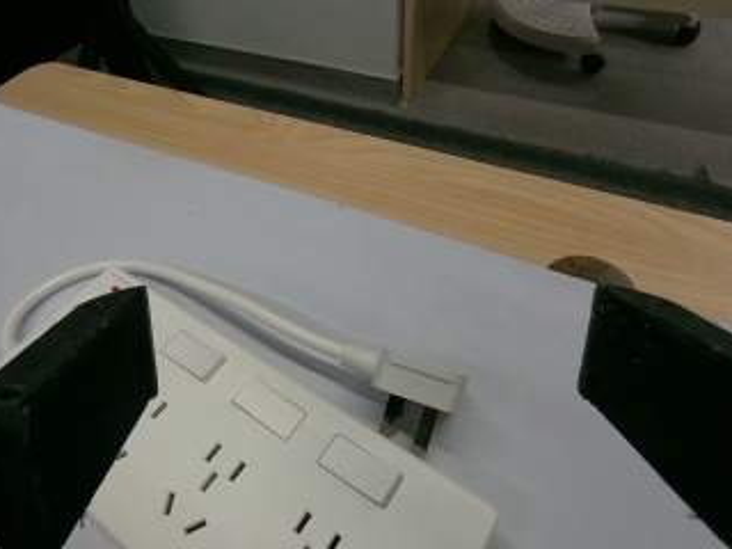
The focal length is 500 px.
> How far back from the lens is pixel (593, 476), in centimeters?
20.8 centimeters
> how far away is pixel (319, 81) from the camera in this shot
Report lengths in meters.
1.583 meters
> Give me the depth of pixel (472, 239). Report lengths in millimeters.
321 millimeters
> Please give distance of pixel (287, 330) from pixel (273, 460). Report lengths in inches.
2.4 inches
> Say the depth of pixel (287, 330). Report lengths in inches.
9.0 inches
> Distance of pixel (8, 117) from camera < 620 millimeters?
yes
